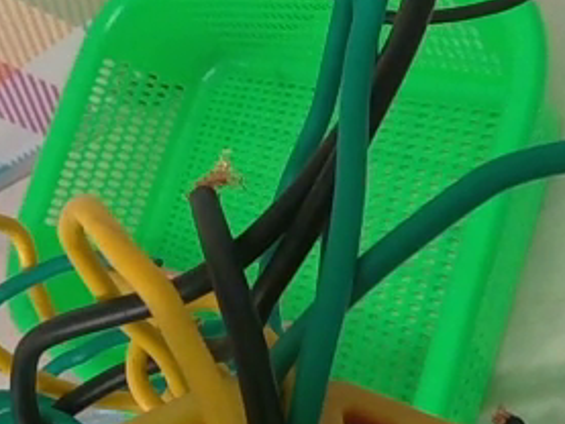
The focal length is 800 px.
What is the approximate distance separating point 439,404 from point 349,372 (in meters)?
0.148

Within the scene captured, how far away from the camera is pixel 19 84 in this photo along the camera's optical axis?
718mm

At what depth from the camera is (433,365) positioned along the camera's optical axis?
323 mm

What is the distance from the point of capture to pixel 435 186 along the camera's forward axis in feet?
1.488

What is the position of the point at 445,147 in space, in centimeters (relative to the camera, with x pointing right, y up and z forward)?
(9.2, 3.7, 45.5)

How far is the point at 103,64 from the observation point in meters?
0.583

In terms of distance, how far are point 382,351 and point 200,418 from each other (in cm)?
38.0

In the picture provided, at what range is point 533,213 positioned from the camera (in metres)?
0.401

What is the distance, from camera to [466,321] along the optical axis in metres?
0.319

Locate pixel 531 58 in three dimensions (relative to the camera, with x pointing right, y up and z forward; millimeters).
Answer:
(101, 63, 322)

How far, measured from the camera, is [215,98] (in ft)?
2.002

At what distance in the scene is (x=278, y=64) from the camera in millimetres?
568

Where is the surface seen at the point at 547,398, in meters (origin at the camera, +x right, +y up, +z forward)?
(0.124, -0.086, 0.388)

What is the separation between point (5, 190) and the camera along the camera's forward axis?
2.724 ft
